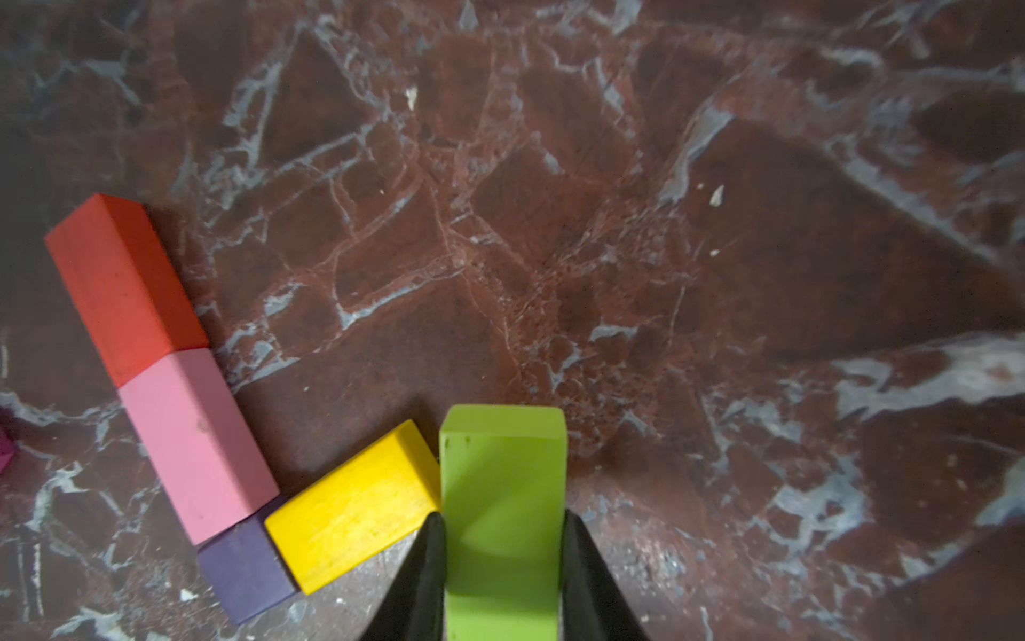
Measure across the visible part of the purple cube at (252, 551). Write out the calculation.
Actual span ≈ 3.0 cm
Edges: (236, 524), (283, 601)
Span in pixels = √((283 − 236)² + (601 − 524)²) = 90 px
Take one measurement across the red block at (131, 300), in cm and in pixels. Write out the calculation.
Actual span ≈ 5.9 cm
Edges: (84, 203), (160, 359)
Span in pixels = √((160 − 84)² + (359 − 203)²) = 174 px
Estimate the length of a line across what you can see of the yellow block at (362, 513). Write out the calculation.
Actual span ≈ 2.9 cm
Edges: (333, 470), (385, 547)
Span in pixels = √((385 − 333)² + (547 − 470)²) = 93 px
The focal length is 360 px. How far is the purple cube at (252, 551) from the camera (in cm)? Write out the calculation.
Distance = focal length × actual span ÷ span in pixels = 360 × 3.0 ÷ 90 = 12.0 cm
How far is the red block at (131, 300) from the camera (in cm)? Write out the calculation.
Distance = focal length × actual span ÷ span in pixels = 360 × 5.9 ÷ 174 = 12.2 cm
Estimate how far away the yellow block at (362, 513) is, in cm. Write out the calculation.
Distance = focal length × actual span ÷ span in pixels = 360 × 2.9 ÷ 93 = 11.2 cm
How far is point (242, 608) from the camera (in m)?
0.13
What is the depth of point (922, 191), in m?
0.10
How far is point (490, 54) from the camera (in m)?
0.12
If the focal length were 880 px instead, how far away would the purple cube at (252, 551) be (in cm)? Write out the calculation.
Distance = focal length × actual span ÷ span in pixels = 880 × 3.0 ÷ 90 = 29.3 cm
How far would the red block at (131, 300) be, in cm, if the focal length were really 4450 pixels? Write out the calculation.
Distance = focal length × actual span ÷ span in pixels = 4450 × 5.9 ÷ 174 = 150.9 cm
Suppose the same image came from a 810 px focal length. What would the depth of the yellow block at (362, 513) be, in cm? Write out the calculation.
Distance = focal length × actual span ÷ span in pixels = 810 × 2.9 ÷ 93 = 25.3 cm
